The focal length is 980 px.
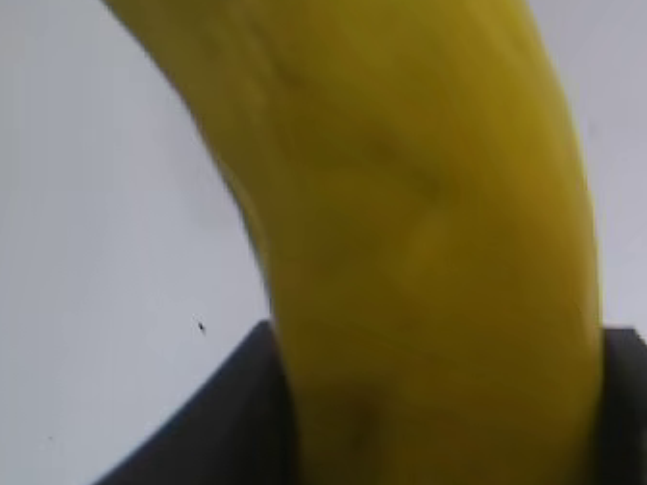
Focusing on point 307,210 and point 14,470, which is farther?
point 14,470

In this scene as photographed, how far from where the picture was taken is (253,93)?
94mm

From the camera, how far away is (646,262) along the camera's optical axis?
0.293m

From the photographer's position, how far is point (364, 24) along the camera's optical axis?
9.2 cm

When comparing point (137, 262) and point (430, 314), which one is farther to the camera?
point (137, 262)

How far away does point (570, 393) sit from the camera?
0.334 feet

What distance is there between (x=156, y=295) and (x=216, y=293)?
17 millimetres

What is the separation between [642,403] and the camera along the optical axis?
97 mm

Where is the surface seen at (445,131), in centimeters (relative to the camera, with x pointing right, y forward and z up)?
(1.2, 9.4, 1.1)

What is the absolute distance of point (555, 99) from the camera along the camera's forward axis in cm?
28.6

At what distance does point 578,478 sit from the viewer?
0.342ft

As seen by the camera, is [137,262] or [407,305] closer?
[407,305]

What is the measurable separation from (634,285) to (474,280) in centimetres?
21.4

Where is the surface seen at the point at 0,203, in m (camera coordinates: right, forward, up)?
(-0.093, 0.303, 0.012)

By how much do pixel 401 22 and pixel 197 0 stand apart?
19 mm

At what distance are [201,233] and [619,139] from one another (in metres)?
0.128

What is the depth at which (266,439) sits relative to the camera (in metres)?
0.100

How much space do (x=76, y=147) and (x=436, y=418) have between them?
0.220m

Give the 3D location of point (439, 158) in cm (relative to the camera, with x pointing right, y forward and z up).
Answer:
(1.1, 9.4, 0.8)

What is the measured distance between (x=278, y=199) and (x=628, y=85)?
0.214m

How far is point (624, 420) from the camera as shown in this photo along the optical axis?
99 mm
